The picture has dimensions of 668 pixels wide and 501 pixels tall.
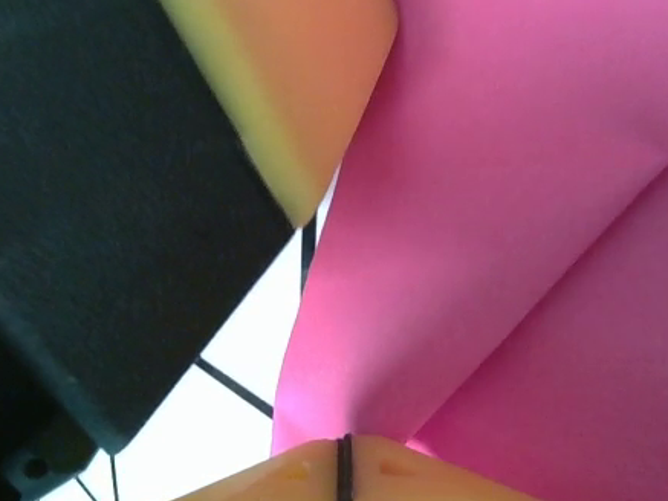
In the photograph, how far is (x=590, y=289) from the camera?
7.6 cm

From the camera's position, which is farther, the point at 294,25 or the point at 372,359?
the point at 372,359

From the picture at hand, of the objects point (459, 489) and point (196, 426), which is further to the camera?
point (196, 426)

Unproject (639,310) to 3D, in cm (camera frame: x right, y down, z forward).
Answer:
(3.7, 0.7, 7.2)

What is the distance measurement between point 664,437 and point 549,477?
0.061 feet

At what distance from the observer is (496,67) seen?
7.8 centimetres

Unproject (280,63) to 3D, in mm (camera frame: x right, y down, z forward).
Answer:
(-6, -20, 65)

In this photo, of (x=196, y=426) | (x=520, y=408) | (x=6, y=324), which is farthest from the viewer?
(x=196, y=426)

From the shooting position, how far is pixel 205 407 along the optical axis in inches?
6.18

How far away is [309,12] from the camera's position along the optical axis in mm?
70

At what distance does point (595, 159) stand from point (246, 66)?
0.042m

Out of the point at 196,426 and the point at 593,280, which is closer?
the point at 593,280

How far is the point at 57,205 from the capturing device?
5.6cm

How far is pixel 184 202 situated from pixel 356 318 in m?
0.047

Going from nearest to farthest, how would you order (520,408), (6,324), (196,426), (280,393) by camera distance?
(6,324) → (520,408) → (280,393) → (196,426)

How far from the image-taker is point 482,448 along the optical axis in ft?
0.306

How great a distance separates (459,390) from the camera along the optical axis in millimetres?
94

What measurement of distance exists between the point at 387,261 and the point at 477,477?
0.114 ft

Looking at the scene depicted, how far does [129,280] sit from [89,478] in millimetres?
217

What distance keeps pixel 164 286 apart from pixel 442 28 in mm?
51

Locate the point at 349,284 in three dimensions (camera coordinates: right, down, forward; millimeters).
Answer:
(3, 6, 102)

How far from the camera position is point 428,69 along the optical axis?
85 millimetres

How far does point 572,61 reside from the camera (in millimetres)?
71
